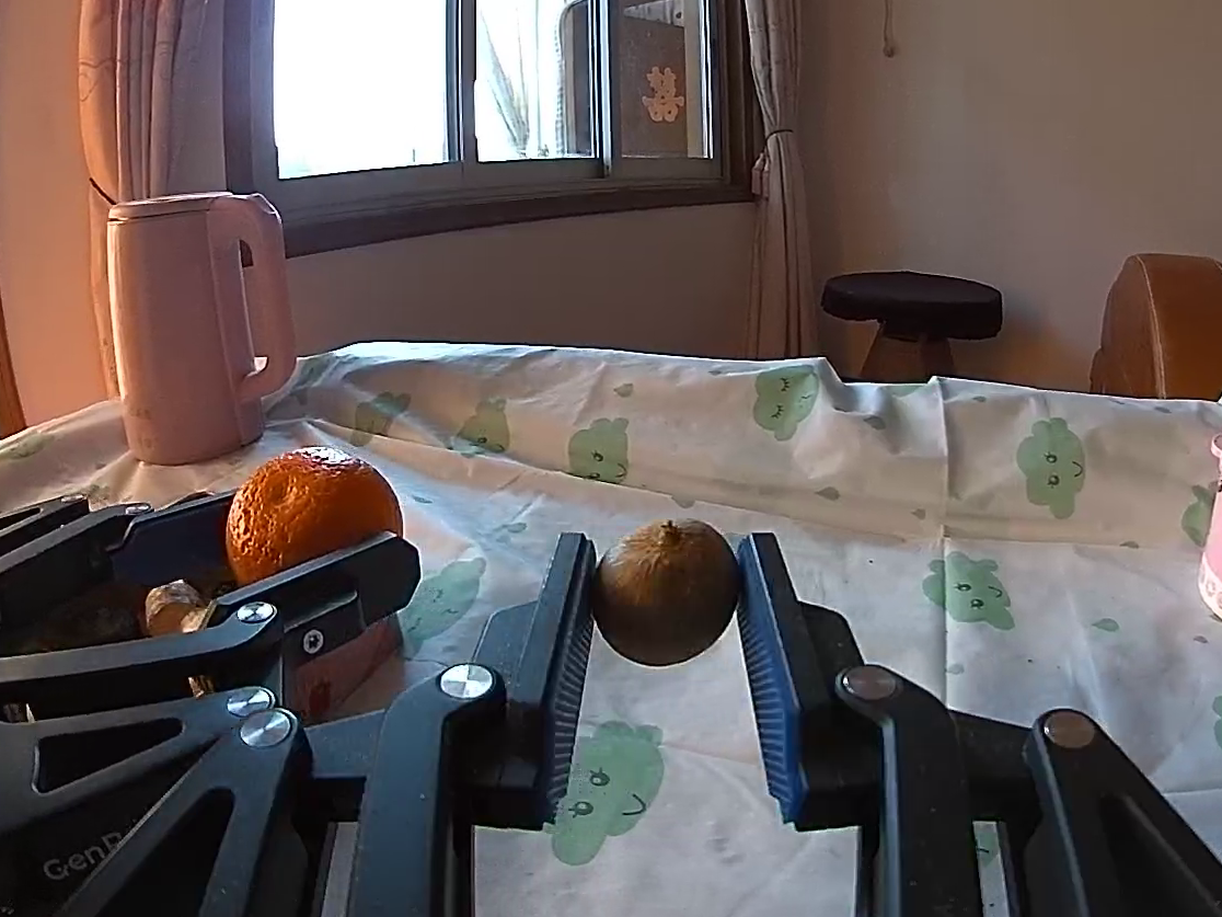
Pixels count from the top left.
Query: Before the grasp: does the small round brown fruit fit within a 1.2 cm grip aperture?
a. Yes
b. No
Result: b
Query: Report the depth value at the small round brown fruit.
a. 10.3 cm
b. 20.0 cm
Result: a
